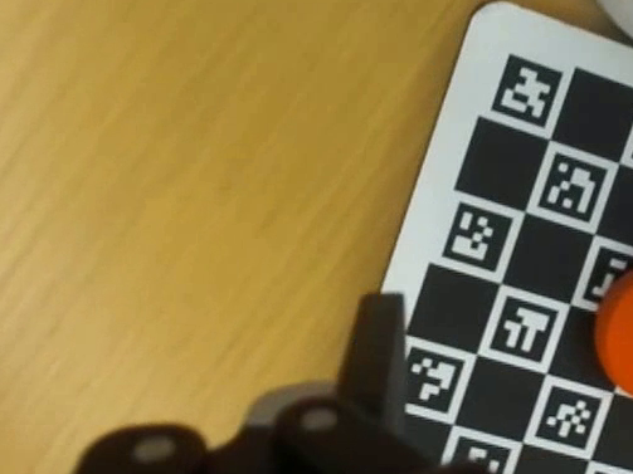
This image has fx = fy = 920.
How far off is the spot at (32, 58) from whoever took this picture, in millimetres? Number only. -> 238
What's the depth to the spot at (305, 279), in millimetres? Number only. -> 250
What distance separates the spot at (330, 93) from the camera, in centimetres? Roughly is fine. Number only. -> 24
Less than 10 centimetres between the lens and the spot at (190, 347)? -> no
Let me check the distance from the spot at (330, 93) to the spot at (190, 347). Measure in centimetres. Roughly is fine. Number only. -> 8
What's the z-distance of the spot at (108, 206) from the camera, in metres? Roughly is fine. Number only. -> 0.25
